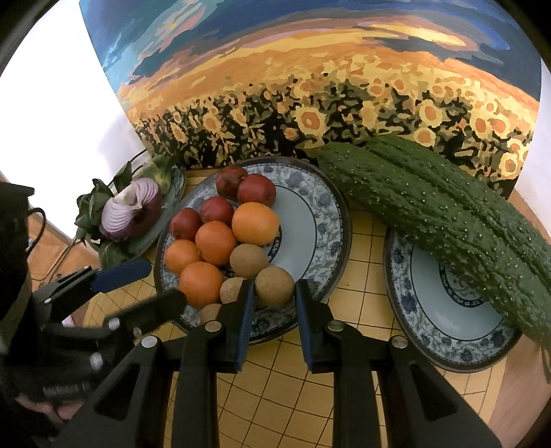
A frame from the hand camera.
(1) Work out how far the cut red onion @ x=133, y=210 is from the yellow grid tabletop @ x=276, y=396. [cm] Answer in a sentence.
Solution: The cut red onion @ x=133, y=210 and the yellow grid tabletop @ x=276, y=396 sit about 22.5 cm from each other.
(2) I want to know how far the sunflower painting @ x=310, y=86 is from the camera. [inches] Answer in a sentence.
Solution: In camera coordinates, the sunflower painting @ x=310, y=86 has a depth of 5.5 in.
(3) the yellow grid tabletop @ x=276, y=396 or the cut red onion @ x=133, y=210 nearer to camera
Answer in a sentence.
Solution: Of the yellow grid tabletop @ x=276, y=396 and the cut red onion @ x=133, y=210, the one in front from the camera's view is the yellow grid tabletop.
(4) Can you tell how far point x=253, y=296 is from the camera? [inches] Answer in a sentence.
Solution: The depth of point x=253, y=296 is 4.3 in.
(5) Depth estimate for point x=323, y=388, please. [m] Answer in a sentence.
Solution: From the lens, point x=323, y=388 is about 0.105 m away.
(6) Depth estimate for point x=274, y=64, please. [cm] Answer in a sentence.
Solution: From the lens, point x=274, y=64 is about 13.3 cm away.
